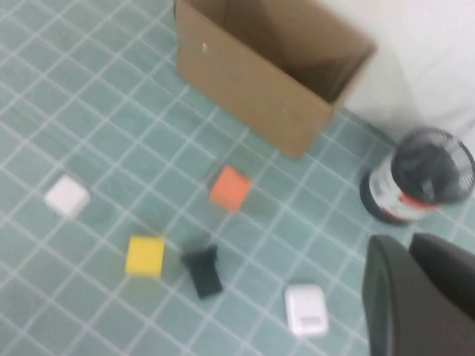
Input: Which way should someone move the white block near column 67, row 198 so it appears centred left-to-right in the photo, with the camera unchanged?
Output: Right.
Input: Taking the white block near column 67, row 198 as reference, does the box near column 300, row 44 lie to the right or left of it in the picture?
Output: Right.
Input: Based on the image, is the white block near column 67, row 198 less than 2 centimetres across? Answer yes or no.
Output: No.
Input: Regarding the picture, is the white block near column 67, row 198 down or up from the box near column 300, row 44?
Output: Down.
